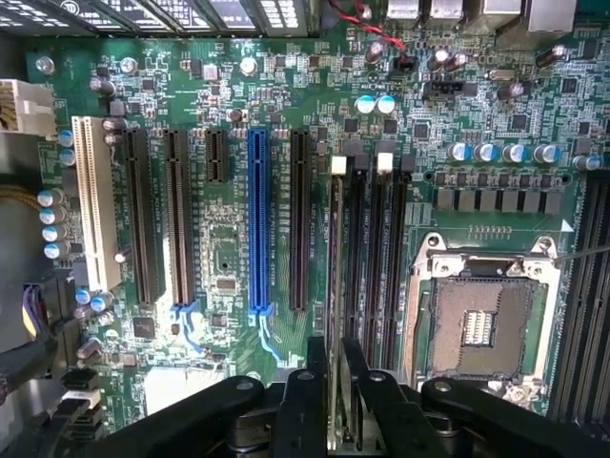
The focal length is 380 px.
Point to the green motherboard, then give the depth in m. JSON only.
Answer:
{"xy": [237, 249], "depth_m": 0.198}

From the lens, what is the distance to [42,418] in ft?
0.697

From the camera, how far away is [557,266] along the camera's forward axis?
18.7 centimetres

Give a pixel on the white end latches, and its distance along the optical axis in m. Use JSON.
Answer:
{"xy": [337, 164], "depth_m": 0.169}

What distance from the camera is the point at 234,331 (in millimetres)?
207

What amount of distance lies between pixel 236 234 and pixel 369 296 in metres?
0.076

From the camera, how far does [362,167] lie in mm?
167

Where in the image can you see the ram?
(334, 258)

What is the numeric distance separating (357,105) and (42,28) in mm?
148

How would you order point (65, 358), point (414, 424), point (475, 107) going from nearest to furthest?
point (414, 424), point (475, 107), point (65, 358)

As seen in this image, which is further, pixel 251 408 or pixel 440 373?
pixel 440 373

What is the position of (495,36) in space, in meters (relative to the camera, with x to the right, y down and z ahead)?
(0.087, -0.090, 0.169)

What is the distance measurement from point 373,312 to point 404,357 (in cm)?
3.2

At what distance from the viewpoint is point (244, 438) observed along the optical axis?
9.1 centimetres

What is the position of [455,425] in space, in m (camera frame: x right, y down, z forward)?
(0.037, 0.047, 0.092)

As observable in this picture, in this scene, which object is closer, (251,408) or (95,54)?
(251,408)

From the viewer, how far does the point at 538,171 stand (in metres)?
0.181

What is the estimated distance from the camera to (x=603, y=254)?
18.5 cm

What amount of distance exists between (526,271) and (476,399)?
119 millimetres

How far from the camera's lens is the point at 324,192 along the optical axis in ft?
0.618

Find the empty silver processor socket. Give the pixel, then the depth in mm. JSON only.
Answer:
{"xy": [481, 316], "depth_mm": 197}
